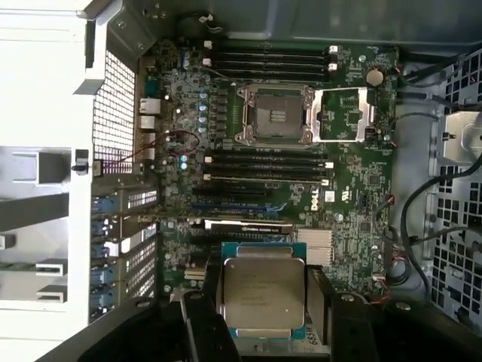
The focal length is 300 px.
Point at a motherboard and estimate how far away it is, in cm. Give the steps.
Location: (273, 150)
Edges: (150, 168), (390, 168)
Size in pixels = 390 - 150 = 240 px
True size: about 29.5 cm
Distance from the camera = focal length * true size / size in pixels = 300 * 29.5 / 240 = 36.9 cm
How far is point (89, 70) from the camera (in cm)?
23.2
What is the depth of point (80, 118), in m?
0.218
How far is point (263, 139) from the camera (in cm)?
36.5
